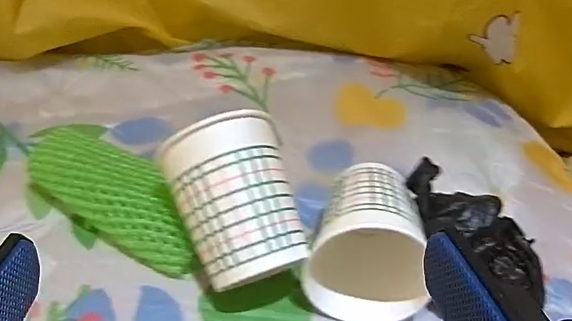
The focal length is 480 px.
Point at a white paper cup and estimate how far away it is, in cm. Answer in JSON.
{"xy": [222, 167], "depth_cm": 22.3}
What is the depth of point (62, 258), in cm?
24.5
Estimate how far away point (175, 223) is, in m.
0.256
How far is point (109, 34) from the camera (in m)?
0.432
